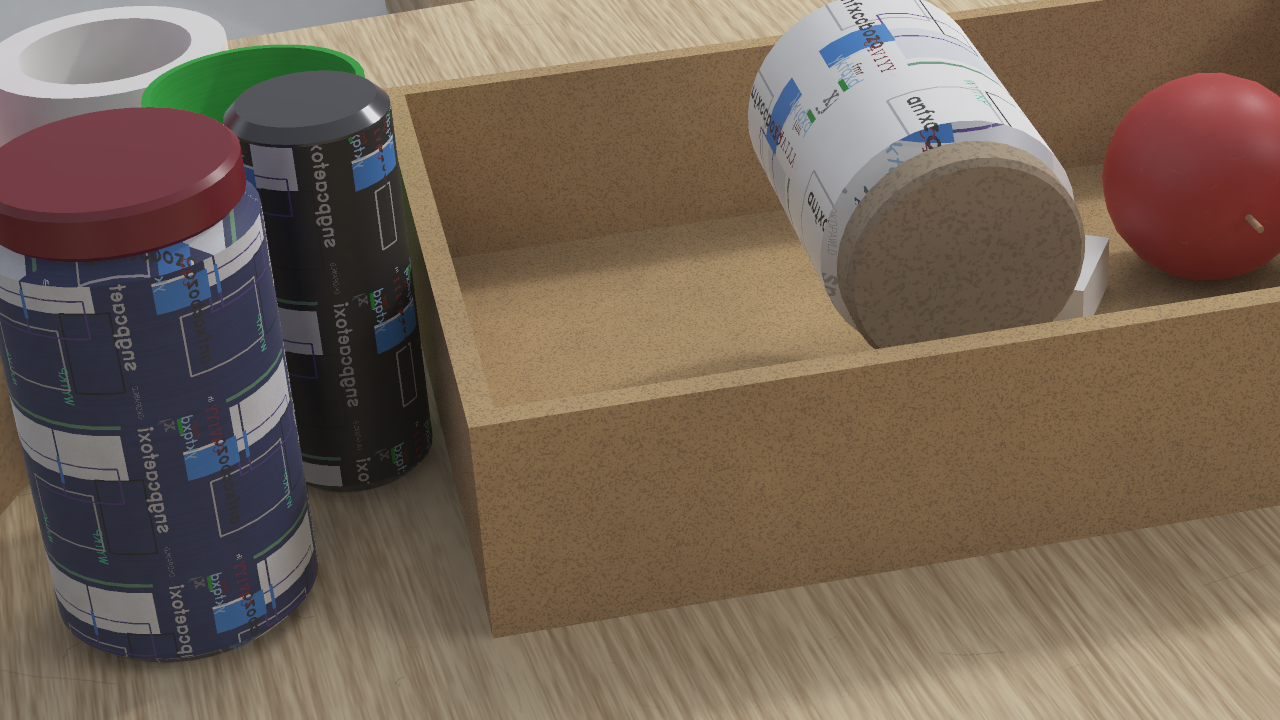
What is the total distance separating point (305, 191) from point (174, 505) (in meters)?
0.11

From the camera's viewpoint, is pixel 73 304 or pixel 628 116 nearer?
pixel 73 304

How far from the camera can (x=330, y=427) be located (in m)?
0.76

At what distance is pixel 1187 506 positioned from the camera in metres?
0.73

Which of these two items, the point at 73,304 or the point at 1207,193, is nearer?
the point at 73,304

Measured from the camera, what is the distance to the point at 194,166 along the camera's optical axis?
64.4cm

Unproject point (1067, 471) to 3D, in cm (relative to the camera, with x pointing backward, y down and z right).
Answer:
(-71.1, 3.4, 13.2)

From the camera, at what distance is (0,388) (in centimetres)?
76.9

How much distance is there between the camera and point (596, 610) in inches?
27.60

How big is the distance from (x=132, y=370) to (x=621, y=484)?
0.478 ft

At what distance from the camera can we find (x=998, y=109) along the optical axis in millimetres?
725

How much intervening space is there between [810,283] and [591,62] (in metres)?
0.12

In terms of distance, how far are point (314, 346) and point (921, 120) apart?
0.679 feet

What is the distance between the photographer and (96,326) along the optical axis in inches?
24.94

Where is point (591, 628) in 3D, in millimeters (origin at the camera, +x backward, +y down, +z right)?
(-700, 82, -15)

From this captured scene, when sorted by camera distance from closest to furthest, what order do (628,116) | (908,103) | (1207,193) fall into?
(908,103) < (1207,193) < (628,116)

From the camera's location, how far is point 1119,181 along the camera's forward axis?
0.84m
